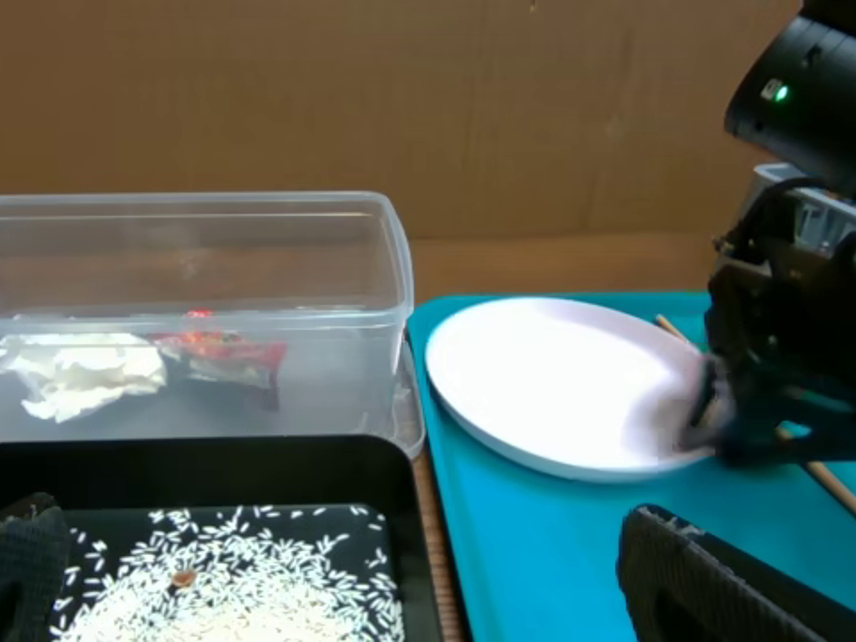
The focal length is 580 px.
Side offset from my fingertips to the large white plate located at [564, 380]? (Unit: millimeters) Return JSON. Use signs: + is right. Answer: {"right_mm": 148}
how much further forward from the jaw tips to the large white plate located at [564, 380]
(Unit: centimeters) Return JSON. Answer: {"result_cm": 26.4}
